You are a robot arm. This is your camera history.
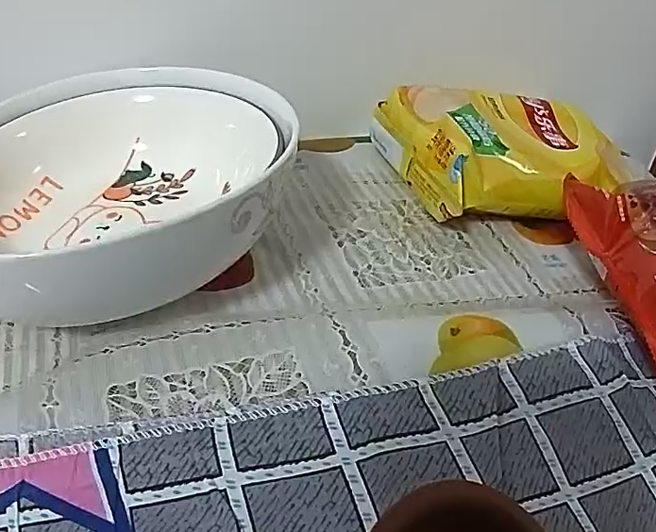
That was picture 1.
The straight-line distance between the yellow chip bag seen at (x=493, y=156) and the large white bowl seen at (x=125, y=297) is eight inches.
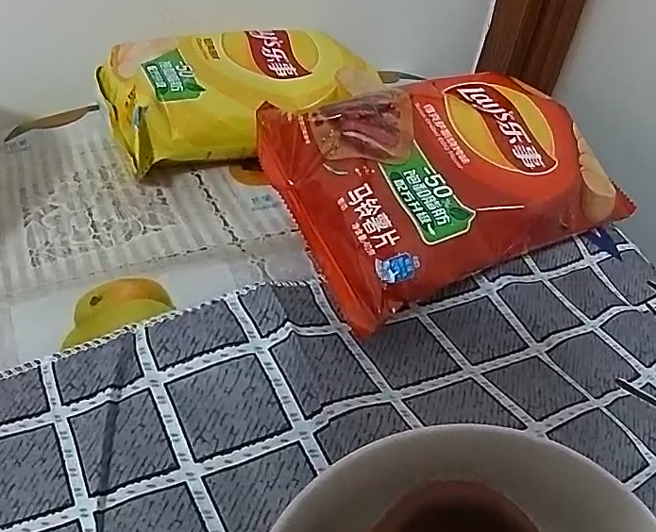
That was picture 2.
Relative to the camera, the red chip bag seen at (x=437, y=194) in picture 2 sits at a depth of ten inches.
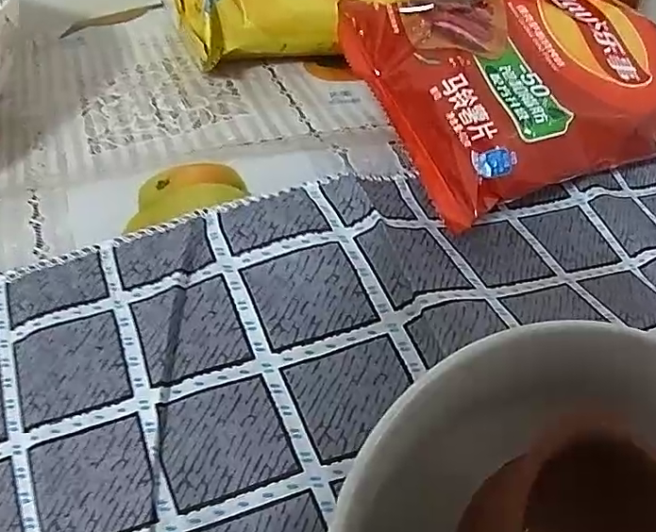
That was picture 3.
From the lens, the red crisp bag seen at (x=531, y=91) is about nine inches away.
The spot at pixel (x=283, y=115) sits eleven inches from the camera.
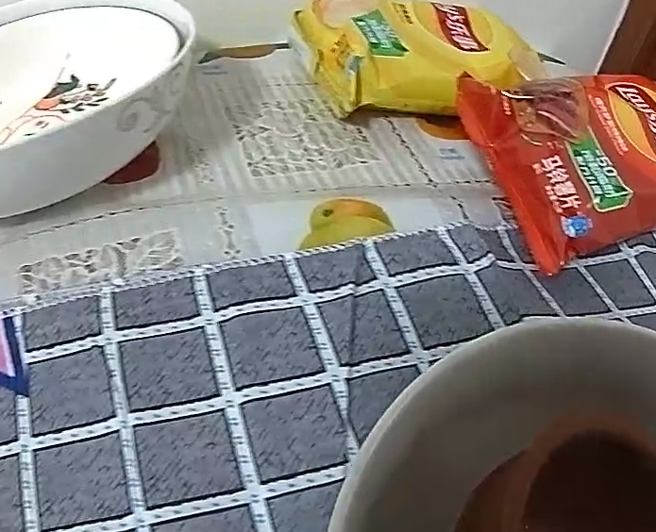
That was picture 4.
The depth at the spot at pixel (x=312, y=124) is fourteen inches.
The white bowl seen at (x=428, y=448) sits four inches from the camera.
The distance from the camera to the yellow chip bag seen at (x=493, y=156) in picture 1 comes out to thirteen inches.
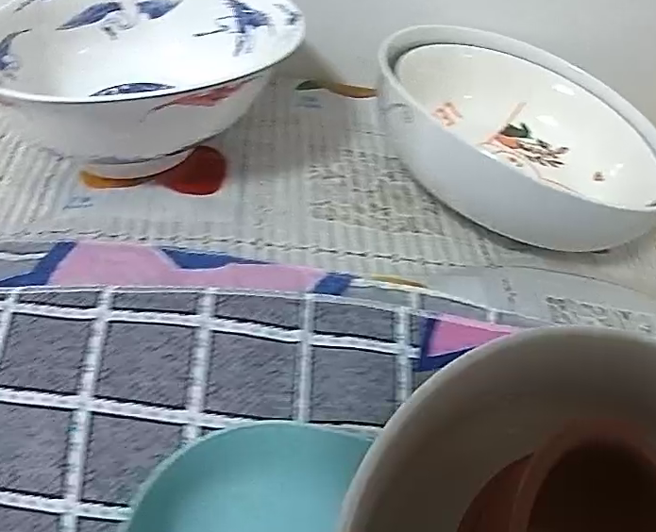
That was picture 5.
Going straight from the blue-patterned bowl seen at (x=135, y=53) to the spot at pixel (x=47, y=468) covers eleven inches.
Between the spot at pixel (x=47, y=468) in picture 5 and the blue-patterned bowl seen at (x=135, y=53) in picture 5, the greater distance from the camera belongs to the blue-patterned bowl seen at (x=135, y=53) in picture 5.
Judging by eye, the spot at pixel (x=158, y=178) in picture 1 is thirteen inches from the camera.
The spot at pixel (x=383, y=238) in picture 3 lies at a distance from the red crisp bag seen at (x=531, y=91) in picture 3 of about four inches.
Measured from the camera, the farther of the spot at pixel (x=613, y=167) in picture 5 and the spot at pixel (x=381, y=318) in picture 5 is the spot at pixel (x=613, y=167) in picture 5.
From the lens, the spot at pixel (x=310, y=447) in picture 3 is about six inches away.
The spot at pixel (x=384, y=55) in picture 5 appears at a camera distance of twelve inches.
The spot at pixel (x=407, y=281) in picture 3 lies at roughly eight inches from the camera.
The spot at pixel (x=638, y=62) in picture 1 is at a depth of eighteen inches.
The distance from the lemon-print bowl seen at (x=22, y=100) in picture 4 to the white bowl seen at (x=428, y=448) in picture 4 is fourteen inches.
